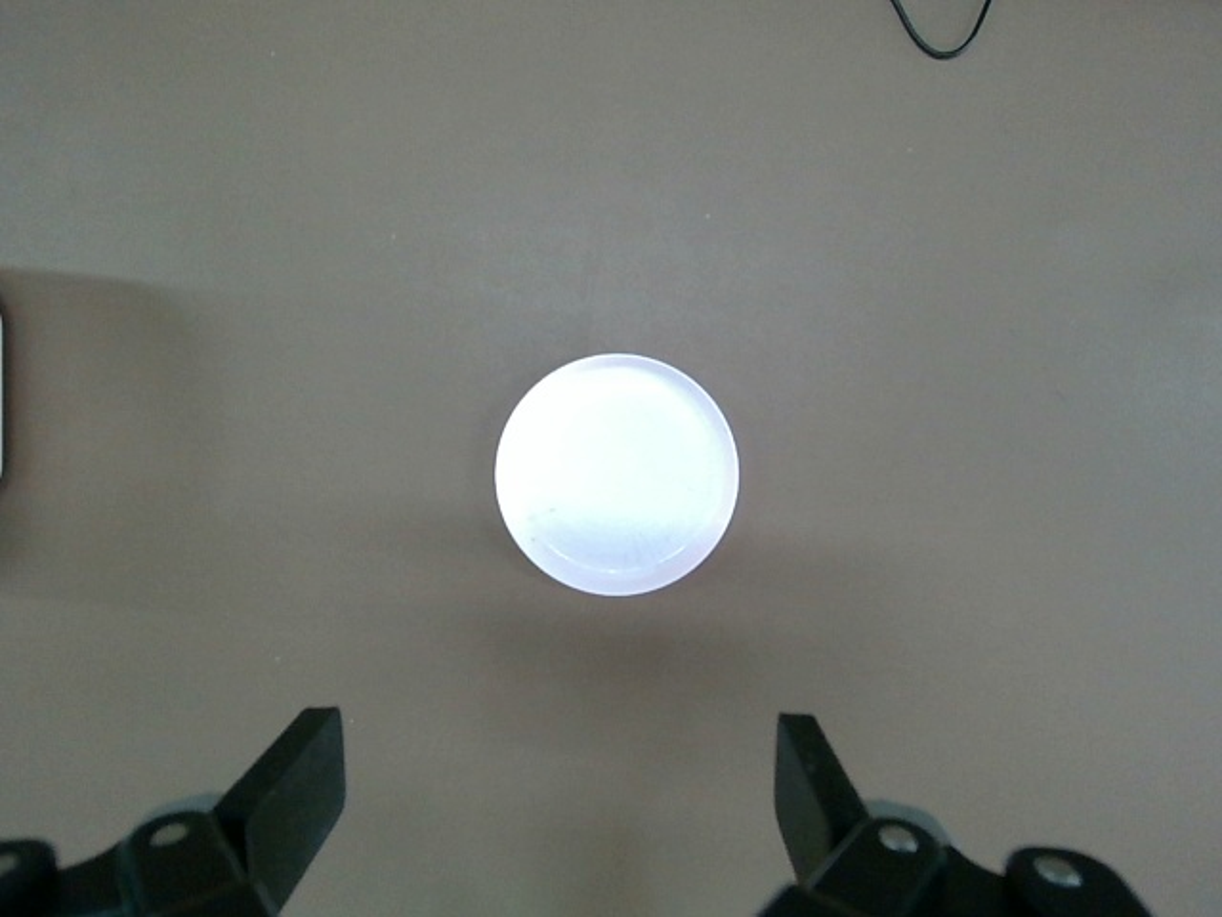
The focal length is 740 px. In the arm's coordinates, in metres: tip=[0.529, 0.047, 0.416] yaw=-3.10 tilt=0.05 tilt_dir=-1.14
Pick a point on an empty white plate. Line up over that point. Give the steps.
Empty white plate: pixel (615, 476)
Spot straight below the gripper: (606, 500)
Gap right in the image ≈ 0.007 m
Gap up in the image ≈ 0.019 m
Image right, in the arm's axes = (cos(yaw), sin(yaw)) = (cos(-3.10), sin(-3.10)) = (-0.999, -0.042)
Image up, in the arm's axes = (-sin(yaw), cos(yaw)) = (0.042, -0.999)
Move = gap right * image right + gap up * image up = 0.007 * (-0.999, -0.042) + 0.019 * (0.042, -0.999) = (-0.006, -0.019) m
Target = tip + move = (0.529, 0.047) + (-0.006, -0.019) = (0.523, 0.028) m
Distance to move = sqrt((-0.006)^2 + (-0.019)^2) = 0.01992 m
Lined up before the move (within 0.02 m)? 0.01992 < 0.02, so yes
